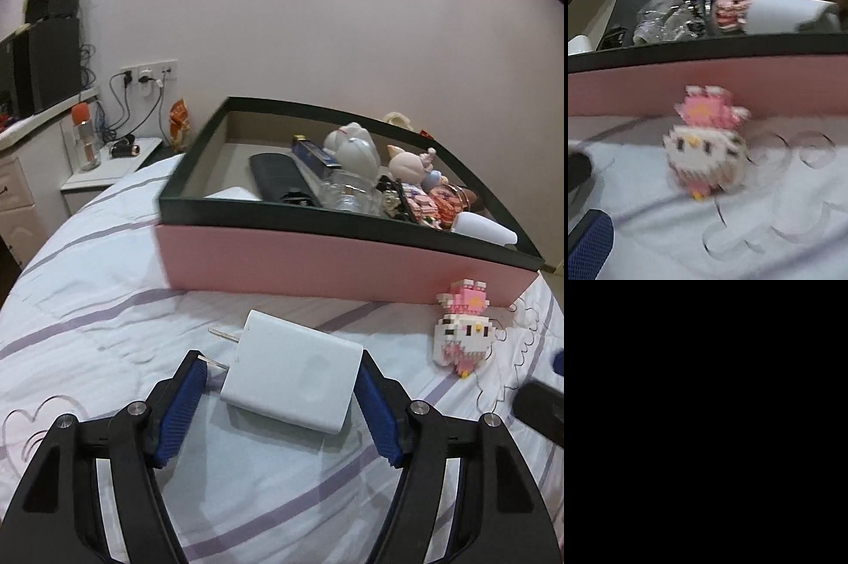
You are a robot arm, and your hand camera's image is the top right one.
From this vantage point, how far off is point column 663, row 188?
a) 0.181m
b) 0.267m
a) 0.181m
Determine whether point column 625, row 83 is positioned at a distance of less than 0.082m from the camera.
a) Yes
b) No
b) No
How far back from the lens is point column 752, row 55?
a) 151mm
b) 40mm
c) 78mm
a) 151mm
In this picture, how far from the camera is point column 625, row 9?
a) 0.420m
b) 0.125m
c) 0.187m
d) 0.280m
d) 0.280m
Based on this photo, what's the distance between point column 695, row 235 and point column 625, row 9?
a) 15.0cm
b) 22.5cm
b) 22.5cm
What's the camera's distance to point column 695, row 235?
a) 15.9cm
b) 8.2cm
a) 15.9cm
